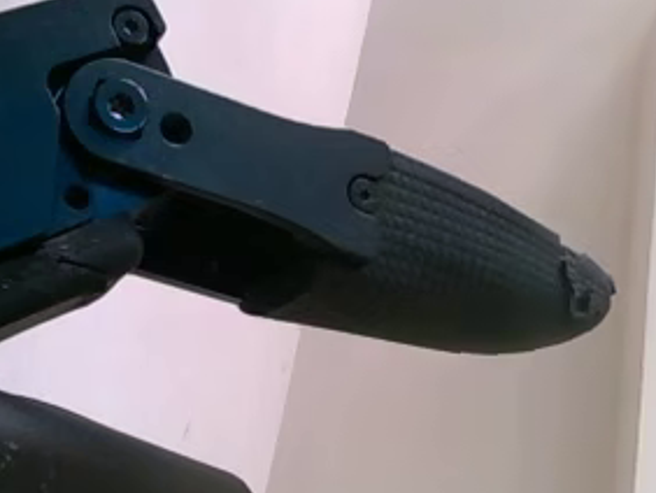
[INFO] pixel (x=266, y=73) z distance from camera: 569 mm.
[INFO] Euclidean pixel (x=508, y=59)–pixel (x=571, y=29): 67 mm.
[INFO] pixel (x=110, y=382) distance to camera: 390 mm.
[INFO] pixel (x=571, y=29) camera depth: 896 mm.
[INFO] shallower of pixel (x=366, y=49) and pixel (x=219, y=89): Pixel (x=219, y=89).
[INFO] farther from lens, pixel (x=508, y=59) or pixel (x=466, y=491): Pixel (x=508, y=59).
